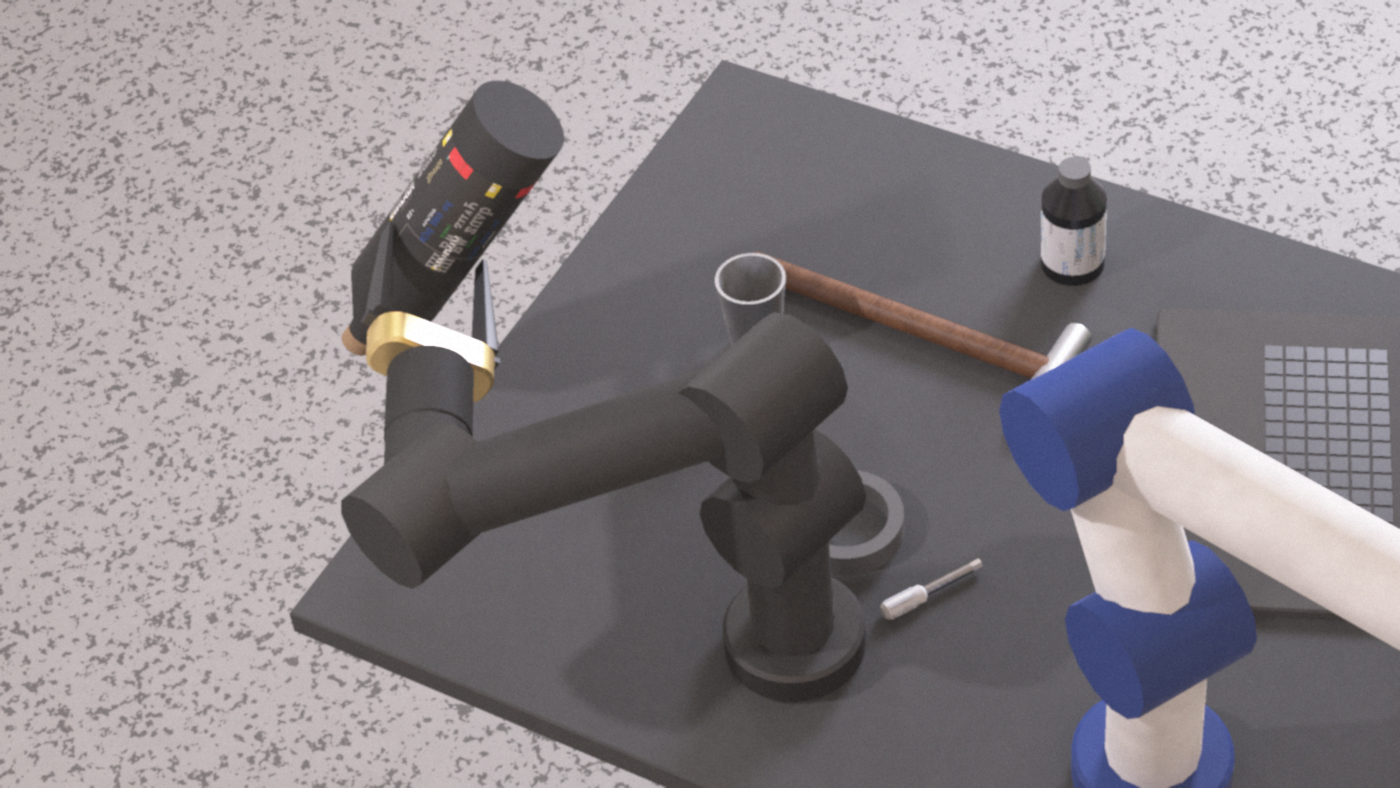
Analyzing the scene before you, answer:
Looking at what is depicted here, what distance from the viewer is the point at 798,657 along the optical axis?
2579 mm

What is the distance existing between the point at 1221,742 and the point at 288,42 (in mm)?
2215

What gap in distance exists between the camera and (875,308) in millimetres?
2862

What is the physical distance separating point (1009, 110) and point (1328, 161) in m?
0.431

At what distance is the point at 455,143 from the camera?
100.79 inches

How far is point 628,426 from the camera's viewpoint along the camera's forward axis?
7.815 feet

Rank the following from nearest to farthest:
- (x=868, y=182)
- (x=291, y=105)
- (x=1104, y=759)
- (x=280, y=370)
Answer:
(x=1104, y=759)
(x=868, y=182)
(x=280, y=370)
(x=291, y=105)

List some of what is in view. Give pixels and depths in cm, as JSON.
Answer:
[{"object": "cup", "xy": [749, 291], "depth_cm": 284.9}]

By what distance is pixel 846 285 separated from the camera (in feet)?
9.458

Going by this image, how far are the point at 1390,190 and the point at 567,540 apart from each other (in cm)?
162.2

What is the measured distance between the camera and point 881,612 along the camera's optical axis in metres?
2.641

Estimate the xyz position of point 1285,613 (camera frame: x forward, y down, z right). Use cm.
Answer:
(260.6, 19.0, 50.6)

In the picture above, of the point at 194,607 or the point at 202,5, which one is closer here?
the point at 194,607

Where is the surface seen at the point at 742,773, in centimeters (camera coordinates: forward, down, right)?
(254.6, 32.1, 3.6)

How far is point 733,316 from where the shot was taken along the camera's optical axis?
2.802 meters

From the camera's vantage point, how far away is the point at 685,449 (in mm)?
2382

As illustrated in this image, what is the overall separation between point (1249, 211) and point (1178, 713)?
164.3 cm

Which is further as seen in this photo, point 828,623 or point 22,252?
point 22,252
